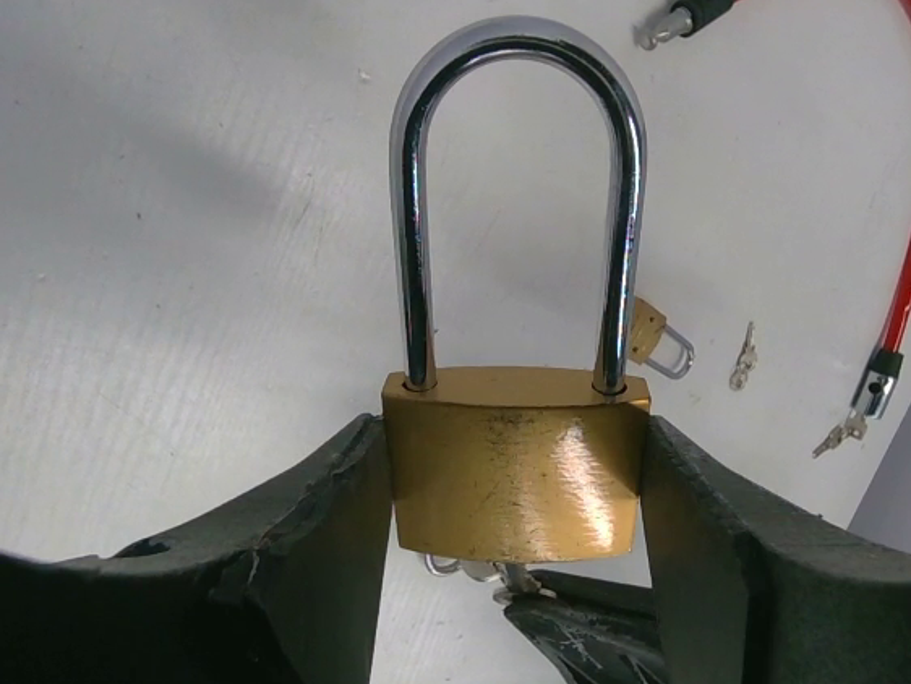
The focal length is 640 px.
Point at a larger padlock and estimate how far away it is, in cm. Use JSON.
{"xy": [516, 461], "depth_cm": 13.8}
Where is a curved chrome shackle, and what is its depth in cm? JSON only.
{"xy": [548, 42], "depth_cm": 10.2}
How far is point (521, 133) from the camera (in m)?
0.257
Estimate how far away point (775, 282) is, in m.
0.417
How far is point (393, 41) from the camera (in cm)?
21.3
